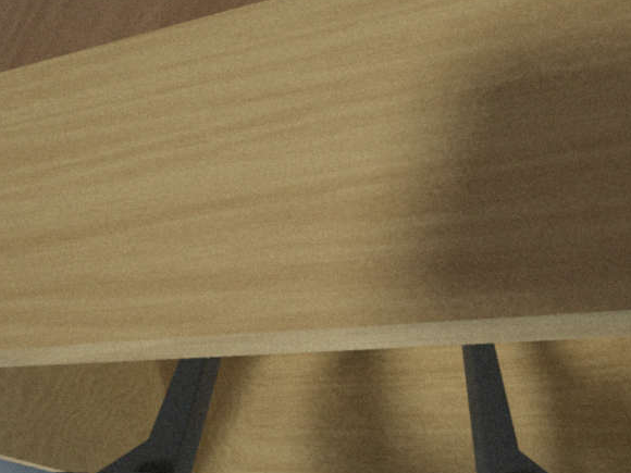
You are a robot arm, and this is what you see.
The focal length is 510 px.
the bin near (403, 228) horizontal side vs hand = Right.
the spot at pixel (7, 70) lateral side vs the fingertips = Left.
